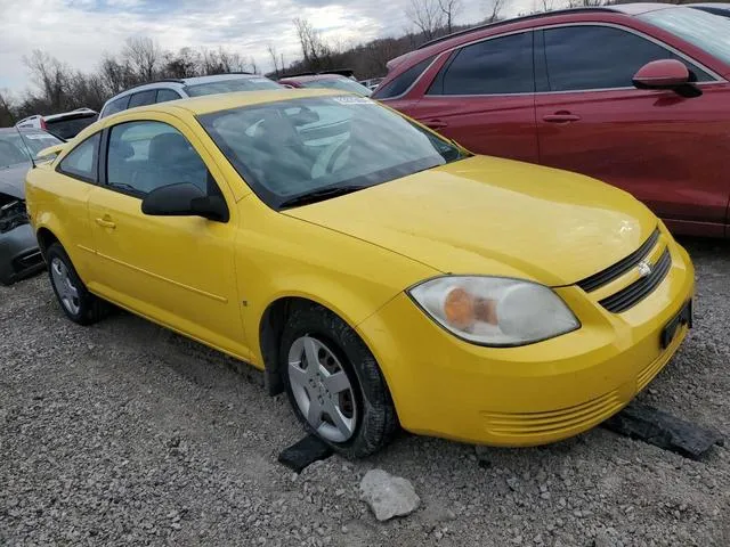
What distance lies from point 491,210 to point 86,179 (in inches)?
107

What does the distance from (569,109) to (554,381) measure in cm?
285

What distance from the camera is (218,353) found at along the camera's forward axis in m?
3.86

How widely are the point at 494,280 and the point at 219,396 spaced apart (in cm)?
180

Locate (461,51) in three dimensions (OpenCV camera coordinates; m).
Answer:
(0.77, -1.77, 5.08)

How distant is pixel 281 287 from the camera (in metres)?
2.59

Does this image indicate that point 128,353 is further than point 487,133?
No

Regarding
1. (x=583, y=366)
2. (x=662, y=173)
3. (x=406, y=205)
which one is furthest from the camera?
(x=662, y=173)

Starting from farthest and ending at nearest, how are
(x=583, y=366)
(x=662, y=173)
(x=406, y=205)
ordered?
(x=662, y=173), (x=406, y=205), (x=583, y=366)

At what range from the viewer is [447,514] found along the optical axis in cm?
230

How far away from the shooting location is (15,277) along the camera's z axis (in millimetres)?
6133

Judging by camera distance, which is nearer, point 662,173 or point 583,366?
point 583,366

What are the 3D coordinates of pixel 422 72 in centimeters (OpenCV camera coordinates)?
(48, -168, 529)

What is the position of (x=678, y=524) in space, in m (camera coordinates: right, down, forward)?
(1.03, 0.83, 2.09)

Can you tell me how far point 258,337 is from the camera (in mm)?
2838

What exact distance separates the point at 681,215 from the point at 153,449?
337 cm

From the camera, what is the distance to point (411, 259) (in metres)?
2.26

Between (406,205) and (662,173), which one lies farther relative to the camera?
(662,173)

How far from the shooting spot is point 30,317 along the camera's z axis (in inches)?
199

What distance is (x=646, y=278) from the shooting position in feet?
8.11

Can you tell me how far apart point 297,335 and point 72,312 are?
2745 millimetres

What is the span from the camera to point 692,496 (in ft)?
7.18

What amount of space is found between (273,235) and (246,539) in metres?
1.19
